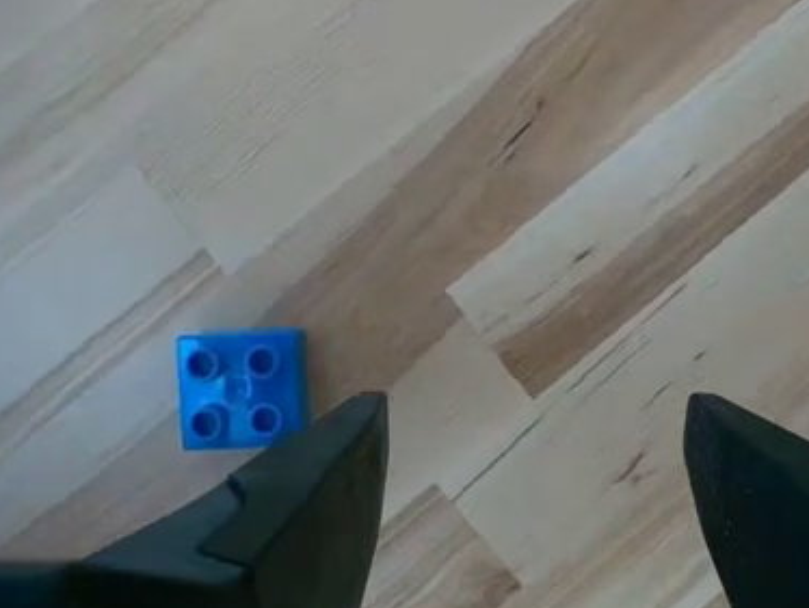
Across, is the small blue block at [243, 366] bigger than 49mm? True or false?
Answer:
false
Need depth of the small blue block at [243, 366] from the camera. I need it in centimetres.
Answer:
18.9
